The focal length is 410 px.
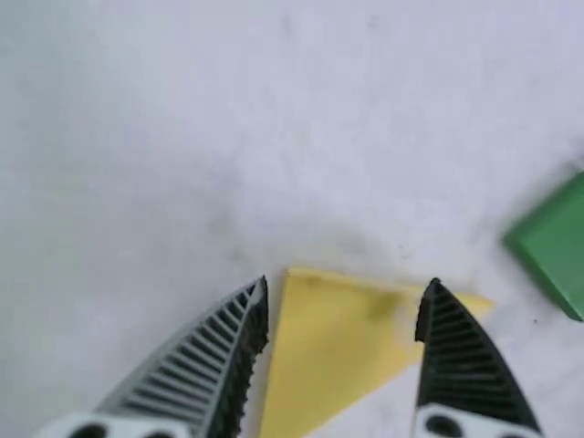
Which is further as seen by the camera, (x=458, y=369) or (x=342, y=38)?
(x=342, y=38)

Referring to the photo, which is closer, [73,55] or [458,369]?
[458,369]

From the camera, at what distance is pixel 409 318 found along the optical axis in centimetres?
13.7

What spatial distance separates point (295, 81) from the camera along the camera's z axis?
0.442 feet

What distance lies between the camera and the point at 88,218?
0.461 feet

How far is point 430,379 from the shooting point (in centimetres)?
8.8

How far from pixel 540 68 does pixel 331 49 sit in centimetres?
6.7

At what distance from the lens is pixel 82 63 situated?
137 millimetres

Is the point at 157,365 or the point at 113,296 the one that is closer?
the point at 157,365

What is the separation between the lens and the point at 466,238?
0.14 metres

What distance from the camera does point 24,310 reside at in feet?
0.47

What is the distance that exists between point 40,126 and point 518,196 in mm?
160

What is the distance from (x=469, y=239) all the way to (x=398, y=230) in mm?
23

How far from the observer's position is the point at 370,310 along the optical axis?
0.449 ft

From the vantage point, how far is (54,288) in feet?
0.47

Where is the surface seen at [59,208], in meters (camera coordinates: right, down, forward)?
(-0.079, -0.004, 0.141)

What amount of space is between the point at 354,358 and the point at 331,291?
24 millimetres

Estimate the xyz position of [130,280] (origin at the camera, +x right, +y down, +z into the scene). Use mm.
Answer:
(-55, 21, 142)

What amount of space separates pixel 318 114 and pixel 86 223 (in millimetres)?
87

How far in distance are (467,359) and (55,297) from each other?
0.13 m

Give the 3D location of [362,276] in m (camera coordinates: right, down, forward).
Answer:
(0.024, 0.019, 0.139)
